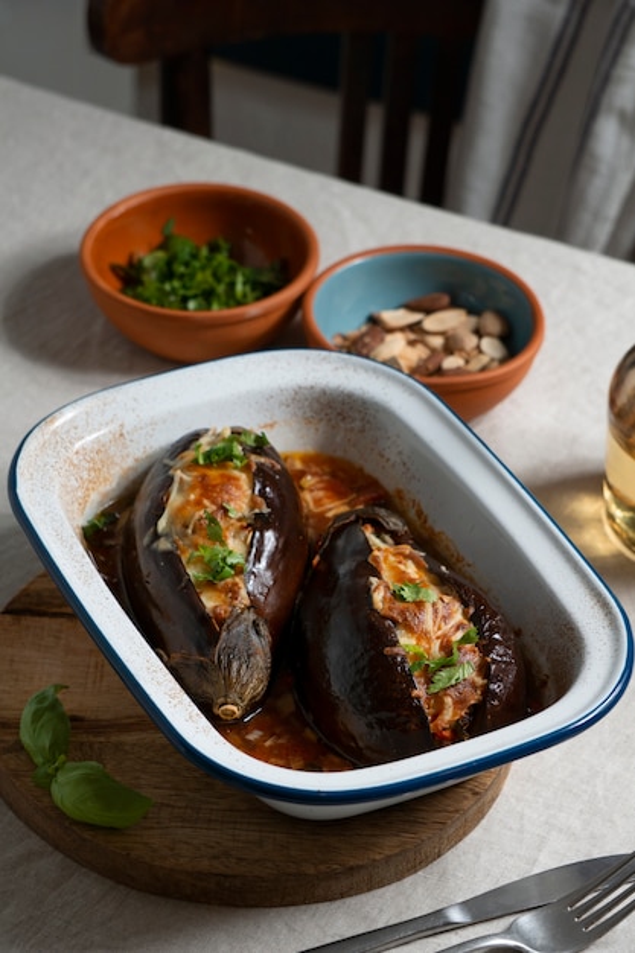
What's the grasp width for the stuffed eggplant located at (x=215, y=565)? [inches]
3.1 inches
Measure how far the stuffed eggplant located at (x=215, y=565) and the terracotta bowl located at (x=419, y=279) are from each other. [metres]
0.321 metres
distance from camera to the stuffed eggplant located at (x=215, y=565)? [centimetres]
77.8 centimetres
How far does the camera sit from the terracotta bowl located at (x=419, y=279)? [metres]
1.043 metres
